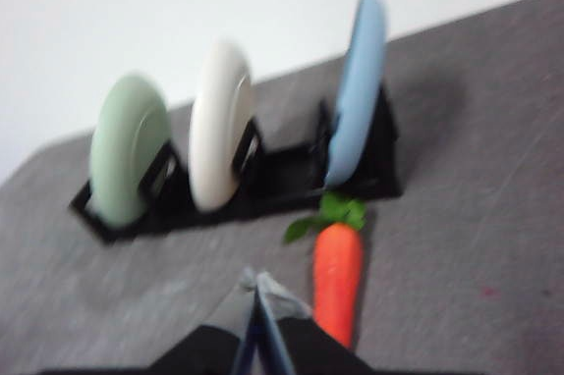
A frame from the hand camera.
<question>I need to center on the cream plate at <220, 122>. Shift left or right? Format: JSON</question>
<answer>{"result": "left"}</answer>
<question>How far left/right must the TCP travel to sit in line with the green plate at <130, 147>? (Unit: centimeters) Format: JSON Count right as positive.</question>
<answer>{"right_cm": -14.1}</answer>
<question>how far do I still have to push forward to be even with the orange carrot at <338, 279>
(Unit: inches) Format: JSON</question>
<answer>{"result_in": 7.9}</answer>
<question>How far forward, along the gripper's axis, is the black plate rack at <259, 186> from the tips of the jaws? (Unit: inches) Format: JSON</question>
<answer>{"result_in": 15.6}</answer>
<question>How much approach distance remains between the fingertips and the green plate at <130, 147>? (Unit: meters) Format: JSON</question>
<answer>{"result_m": 0.367}</answer>
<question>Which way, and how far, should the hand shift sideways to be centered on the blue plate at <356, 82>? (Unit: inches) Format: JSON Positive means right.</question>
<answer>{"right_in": 3.3}</answer>
